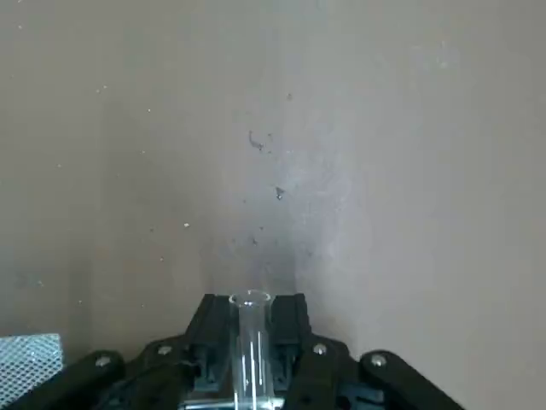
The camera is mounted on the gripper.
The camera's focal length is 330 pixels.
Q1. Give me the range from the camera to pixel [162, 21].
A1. About 216 millimetres.

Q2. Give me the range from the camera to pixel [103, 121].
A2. About 206 millimetres.

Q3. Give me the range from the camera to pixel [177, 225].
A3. About 195 millimetres.

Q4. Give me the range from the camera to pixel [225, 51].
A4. About 212 millimetres.

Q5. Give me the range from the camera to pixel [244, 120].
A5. About 204 millimetres.

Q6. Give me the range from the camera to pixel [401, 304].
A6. About 186 millimetres.

